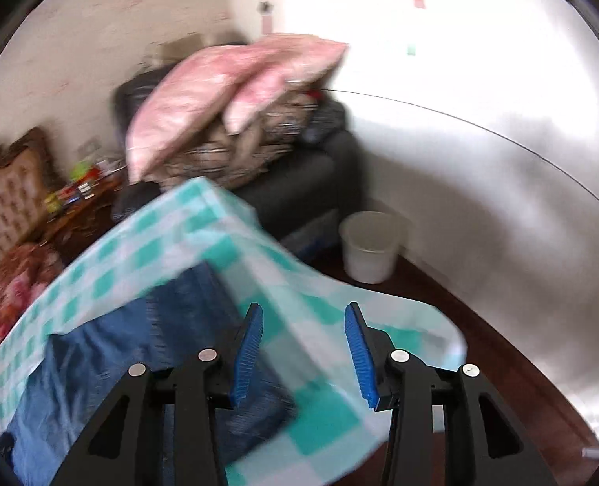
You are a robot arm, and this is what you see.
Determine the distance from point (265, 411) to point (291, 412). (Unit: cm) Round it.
Approximately 3 centimetres.
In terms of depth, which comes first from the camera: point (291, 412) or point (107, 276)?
Point (291, 412).
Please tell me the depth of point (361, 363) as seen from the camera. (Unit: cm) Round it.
Approximately 8 centimetres.
